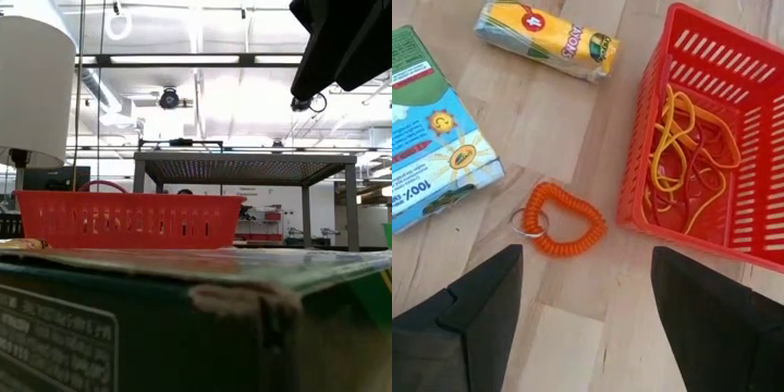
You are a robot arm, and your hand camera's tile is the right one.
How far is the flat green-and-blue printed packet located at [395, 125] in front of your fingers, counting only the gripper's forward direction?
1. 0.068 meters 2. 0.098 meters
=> 2. 0.098 meters
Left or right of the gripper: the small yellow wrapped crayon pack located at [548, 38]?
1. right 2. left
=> 2. left
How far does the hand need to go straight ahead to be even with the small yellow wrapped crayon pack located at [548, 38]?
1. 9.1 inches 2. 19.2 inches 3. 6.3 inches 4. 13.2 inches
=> 3. 6.3 inches
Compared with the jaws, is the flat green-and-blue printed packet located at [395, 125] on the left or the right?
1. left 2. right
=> 1. left
